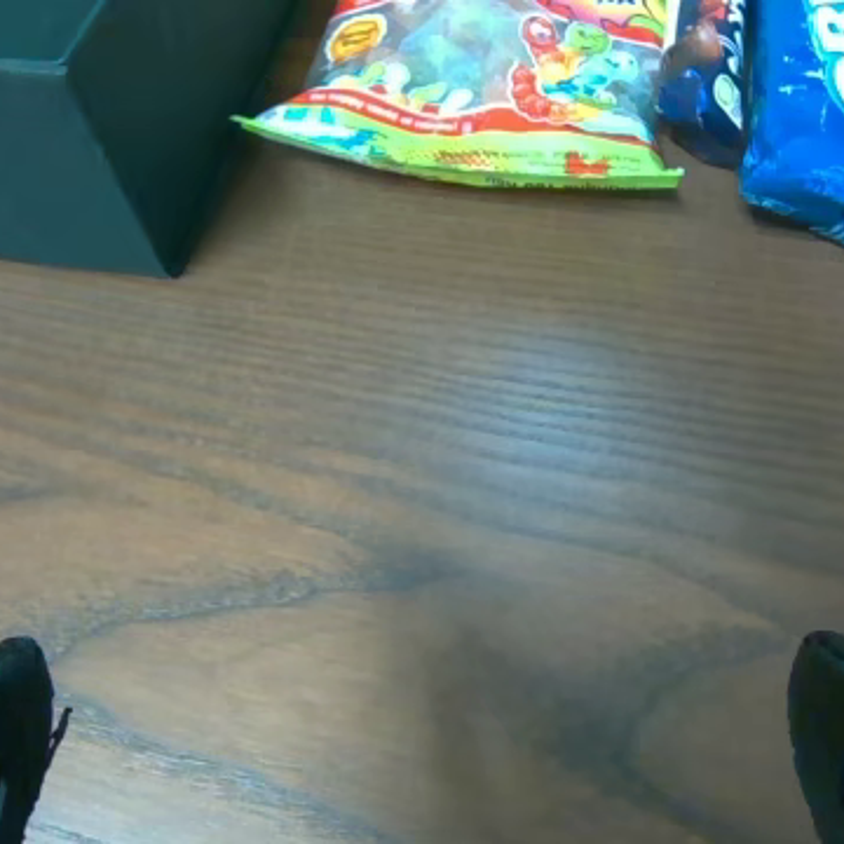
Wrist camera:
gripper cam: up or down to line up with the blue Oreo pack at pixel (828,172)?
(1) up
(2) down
(1)
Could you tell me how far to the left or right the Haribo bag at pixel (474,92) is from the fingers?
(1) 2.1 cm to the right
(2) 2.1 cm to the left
(1)
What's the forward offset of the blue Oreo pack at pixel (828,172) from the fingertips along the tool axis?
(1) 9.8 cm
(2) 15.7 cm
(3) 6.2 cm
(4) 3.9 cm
(2)
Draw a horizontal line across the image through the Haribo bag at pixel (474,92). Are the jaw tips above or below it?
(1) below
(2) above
(1)
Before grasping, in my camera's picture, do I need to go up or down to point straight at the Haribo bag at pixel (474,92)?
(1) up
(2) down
(1)
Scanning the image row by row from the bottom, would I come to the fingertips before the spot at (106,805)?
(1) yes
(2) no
(2)
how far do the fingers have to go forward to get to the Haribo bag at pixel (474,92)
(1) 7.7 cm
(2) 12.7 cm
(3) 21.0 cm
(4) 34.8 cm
(3)
